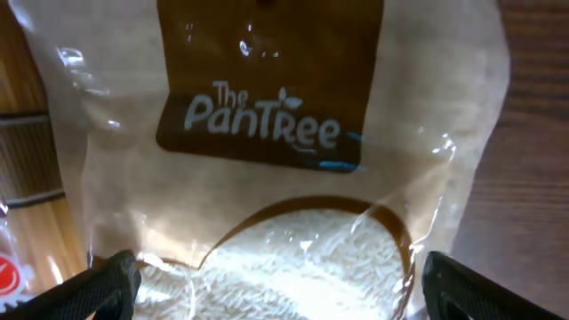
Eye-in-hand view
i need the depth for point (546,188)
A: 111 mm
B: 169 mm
A
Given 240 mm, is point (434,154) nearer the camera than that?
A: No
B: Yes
B
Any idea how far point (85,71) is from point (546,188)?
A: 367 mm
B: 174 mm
B
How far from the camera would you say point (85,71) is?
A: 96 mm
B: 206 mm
A
